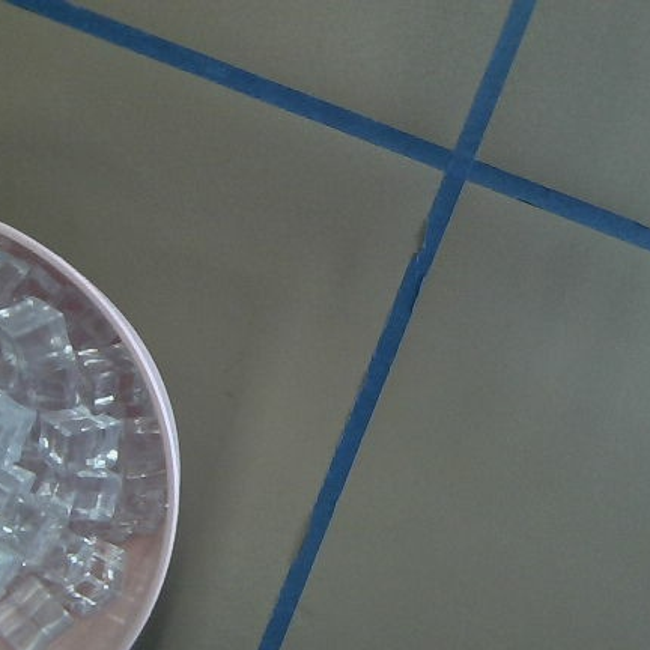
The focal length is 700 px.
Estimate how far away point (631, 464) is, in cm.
33.1
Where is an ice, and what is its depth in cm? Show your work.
Position in the image: (30, 617)
Edges: (7, 595), (52, 642)
Apparent size = sqrt((52 - 7)^2 + (642 - 595)^2) = 65 px
True size: about 2.7 cm
Distance from the camera = focal length * true size / apparent size = 700 * 2.7 / 65 = 29.1 cm
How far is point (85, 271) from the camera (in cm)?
32.9
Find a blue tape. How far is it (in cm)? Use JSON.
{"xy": [301, 104], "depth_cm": 32.1}
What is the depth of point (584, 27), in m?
0.316
